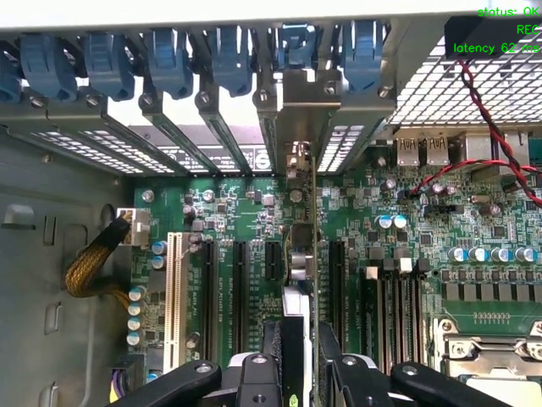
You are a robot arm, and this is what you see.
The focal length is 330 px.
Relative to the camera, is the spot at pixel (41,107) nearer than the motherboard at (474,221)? yes
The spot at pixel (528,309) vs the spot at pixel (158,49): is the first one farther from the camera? yes
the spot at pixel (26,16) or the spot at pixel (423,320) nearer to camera spot at pixel (26,16)
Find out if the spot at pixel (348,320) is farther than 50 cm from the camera no
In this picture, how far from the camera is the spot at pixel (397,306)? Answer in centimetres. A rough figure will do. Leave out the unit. 21
